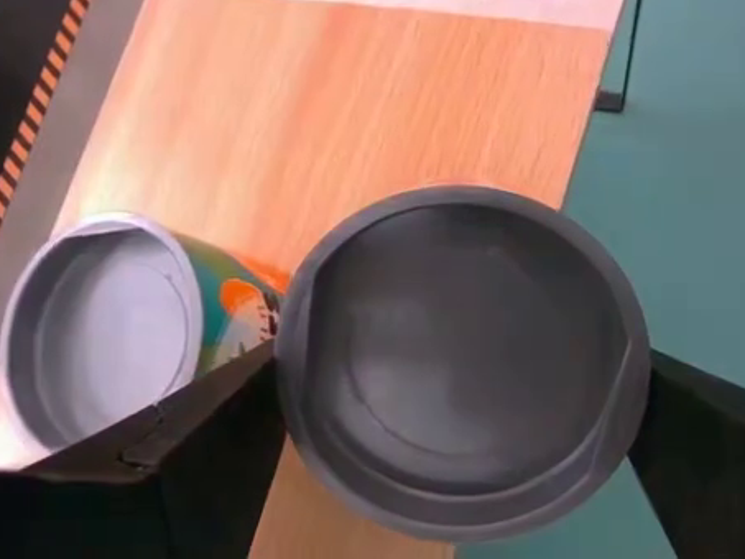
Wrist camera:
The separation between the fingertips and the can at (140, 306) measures 3 inches.
